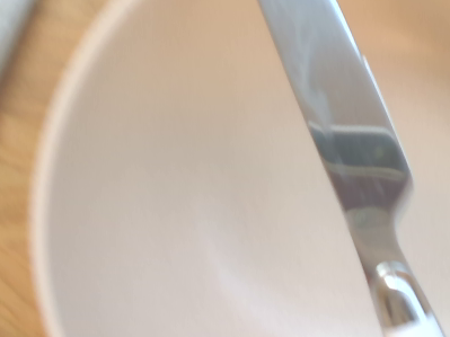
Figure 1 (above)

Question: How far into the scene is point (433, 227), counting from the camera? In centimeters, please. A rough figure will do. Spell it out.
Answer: twenty-six centimetres

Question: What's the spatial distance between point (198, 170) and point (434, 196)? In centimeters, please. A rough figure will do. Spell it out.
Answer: nine centimetres

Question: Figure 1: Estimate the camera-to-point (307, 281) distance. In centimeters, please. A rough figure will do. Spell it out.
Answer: twenty-seven centimetres

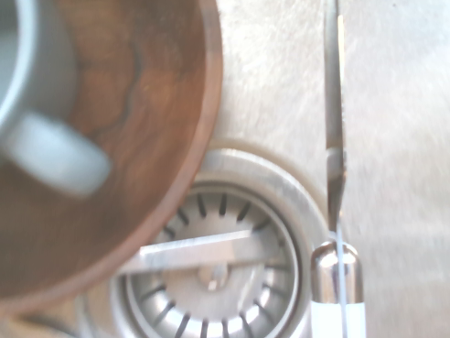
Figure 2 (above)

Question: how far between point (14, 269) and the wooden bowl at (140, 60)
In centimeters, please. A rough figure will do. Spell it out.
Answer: ten centimetres

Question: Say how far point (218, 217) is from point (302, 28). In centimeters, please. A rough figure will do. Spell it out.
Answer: nine centimetres

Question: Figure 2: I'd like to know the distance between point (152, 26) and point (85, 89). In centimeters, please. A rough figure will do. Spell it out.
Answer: four centimetres

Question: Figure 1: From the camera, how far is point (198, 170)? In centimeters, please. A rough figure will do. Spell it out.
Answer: twenty-six centimetres

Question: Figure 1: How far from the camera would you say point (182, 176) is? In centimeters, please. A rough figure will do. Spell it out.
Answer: twenty-six centimetres

